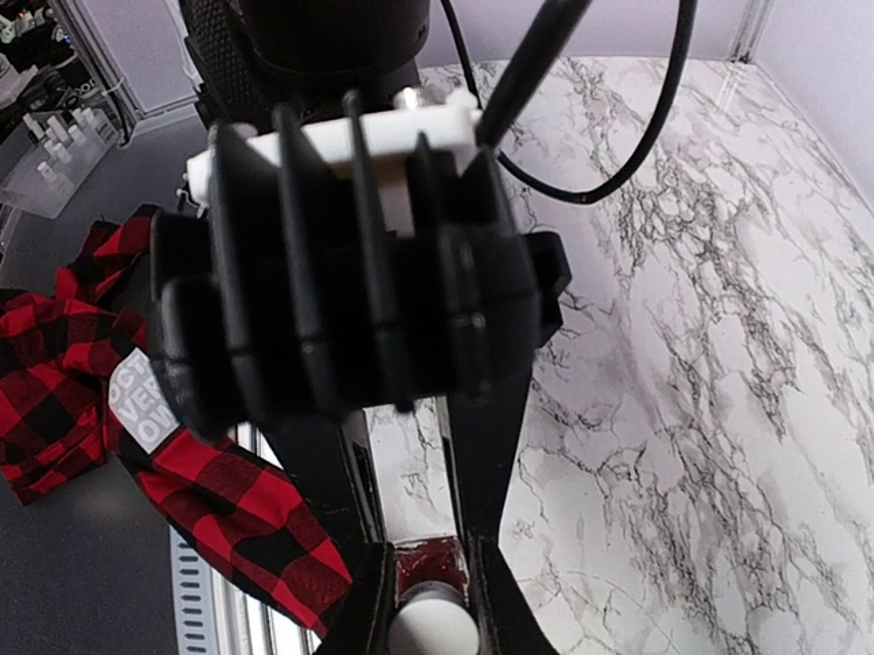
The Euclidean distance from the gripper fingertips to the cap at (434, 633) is 2.4 cm.
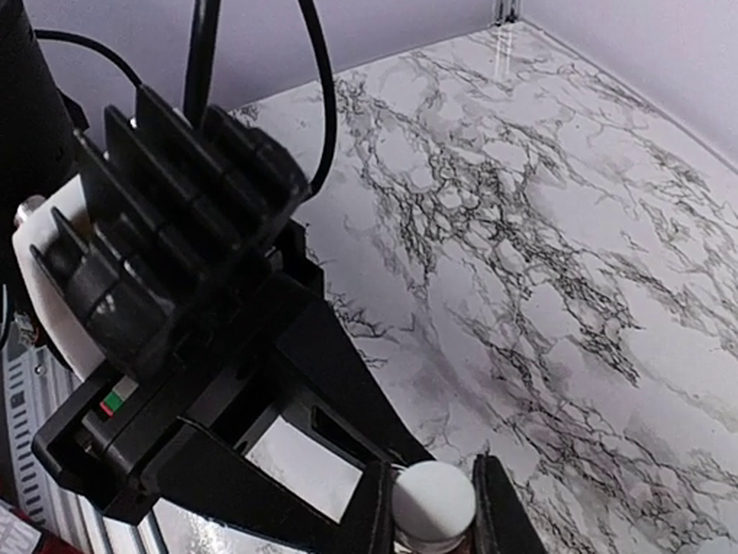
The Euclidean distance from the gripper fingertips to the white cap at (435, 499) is 1.6 cm.
